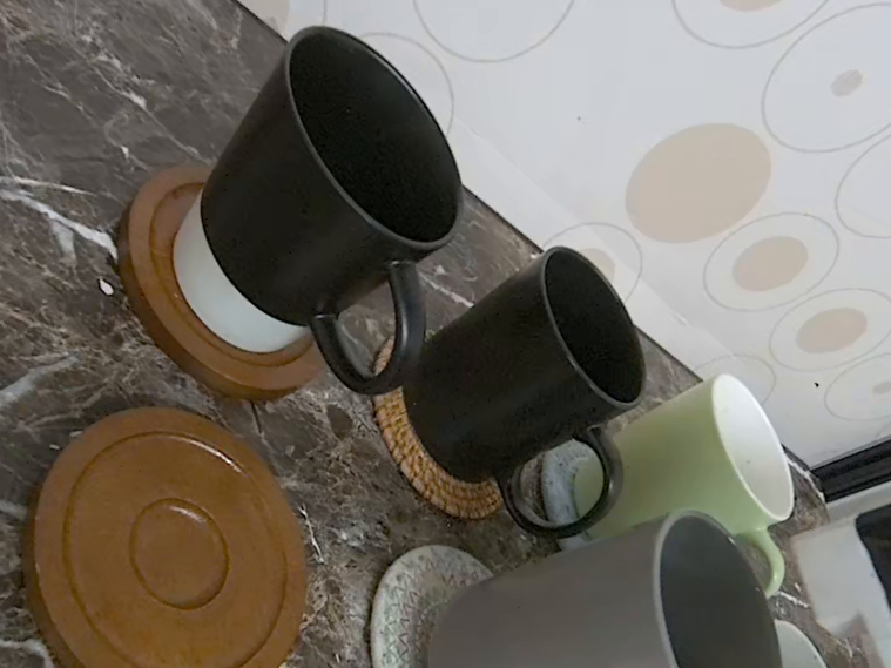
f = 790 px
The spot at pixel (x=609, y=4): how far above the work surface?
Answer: ~0.129 m
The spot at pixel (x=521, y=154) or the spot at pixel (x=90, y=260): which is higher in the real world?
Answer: The spot at pixel (x=521, y=154)
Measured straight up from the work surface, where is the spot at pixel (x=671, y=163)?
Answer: ~0.092 m
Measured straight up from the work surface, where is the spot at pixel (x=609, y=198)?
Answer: ~0.043 m
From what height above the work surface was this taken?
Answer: ~0.267 m
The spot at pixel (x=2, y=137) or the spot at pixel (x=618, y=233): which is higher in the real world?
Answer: The spot at pixel (x=618, y=233)
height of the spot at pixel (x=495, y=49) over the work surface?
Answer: ~0.062 m
